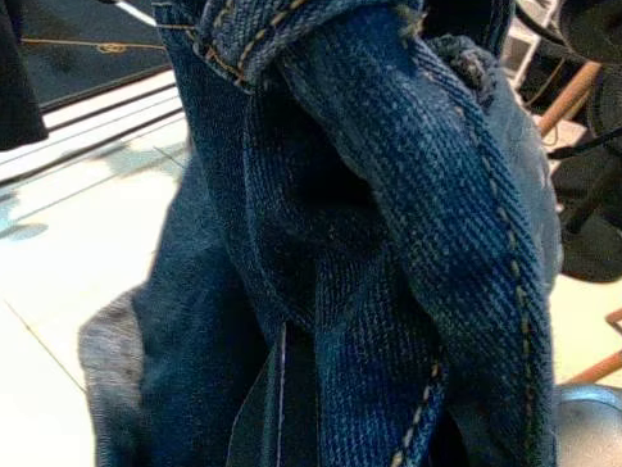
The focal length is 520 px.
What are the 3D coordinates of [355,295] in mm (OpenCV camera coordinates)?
(6, 8, 70)

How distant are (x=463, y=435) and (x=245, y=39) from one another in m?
0.056

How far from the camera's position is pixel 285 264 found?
8.1cm

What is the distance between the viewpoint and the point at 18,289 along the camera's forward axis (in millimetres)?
1006

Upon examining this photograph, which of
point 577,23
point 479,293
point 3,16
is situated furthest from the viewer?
point 3,16

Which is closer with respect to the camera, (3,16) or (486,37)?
(486,37)

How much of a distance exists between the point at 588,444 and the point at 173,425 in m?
0.277

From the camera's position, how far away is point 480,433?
0.213 feet

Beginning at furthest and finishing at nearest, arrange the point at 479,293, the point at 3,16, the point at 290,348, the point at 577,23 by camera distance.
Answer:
1. the point at 3,16
2. the point at 577,23
3. the point at 290,348
4. the point at 479,293

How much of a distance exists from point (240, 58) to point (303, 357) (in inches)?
1.72

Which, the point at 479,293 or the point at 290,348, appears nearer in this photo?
the point at 479,293

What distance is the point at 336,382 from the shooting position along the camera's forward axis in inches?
2.63

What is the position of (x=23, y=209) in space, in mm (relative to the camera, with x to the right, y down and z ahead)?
(-635, -52, 1123)

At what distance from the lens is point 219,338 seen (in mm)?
122

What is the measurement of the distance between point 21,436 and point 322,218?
94.6 cm

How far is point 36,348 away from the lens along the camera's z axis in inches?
36.57

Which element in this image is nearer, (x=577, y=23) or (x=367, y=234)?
(x=367, y=234)

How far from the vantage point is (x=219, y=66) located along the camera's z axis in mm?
71

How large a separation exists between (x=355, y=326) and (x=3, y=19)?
904mm

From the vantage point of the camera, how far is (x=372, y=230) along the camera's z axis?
7.0 cm

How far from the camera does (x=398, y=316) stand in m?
0.065

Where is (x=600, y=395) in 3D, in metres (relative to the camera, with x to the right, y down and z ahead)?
(0.172, 0.096, 0.322)

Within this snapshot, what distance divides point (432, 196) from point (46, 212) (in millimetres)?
1224
